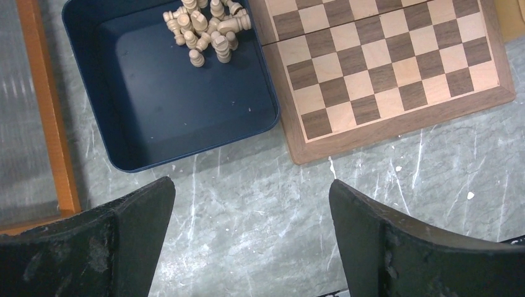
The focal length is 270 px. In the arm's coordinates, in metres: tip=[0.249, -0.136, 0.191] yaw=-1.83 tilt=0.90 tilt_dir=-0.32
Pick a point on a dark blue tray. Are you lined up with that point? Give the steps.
Dark blue tray: pixel (176, 109)
Spot straight below the gripper: (246, 165)
Error right in the image ≈ -0.087 m
Error up in the image ≈ 0.067 m
Image right, in the arm's axes = (cos(yaw), sin(yaw)) = (cos(-1.83), sin(-1.83)) = (-0.256, -0.967)
Image up, in the arm's axes = (-sin(yaw), cos(yaw)) = (0.967, -0.256)
Move = error right × image right + error up × image up = -0.087 × (-0.256, -0.967) + 0.067 × (0.967, -0.256) = (0.087, 0.067) m
Goal = tip + move = (0.249, -0.136) + (0.087, 0.067) = (0.336, -0.069) m
Distance to move = √(0.087² + 0.067²) = 0.110 m
Lined up (within 0.02 m)? 0.110 ≥ 0.02, so no
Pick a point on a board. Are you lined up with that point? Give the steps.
Board: pixel (394, 67)
Spot straight below the gripper: (246, 165)
Error right in the image ≈ 0.175 m
Error up in the image ≈ 0.118 m
Image right, in the arm's axes = (cos(yaw), sin(yaw)) = (cos(-1.83), sin(-1.83)) = (-0.256, -0.967)
Image up, in the arm's axes = (-sin(yaw), cos(yaw)) = (0.967, -0.256)
Move = error right × image right + error up × image up = 0.175 × (-0.256, -0.967) + 0.118 × (0.967, -0.256) = (0.069, -0.199) m
Goal = tip + move = (0.249, -0.136) + (0.069, -0.199) = (0.318, -0.335) m
Distance to move = √(0.069² + (-0.199)²) = 0.211 m
Lined up (within 0.02 m)? 0.211 ≥ 0.02, so no
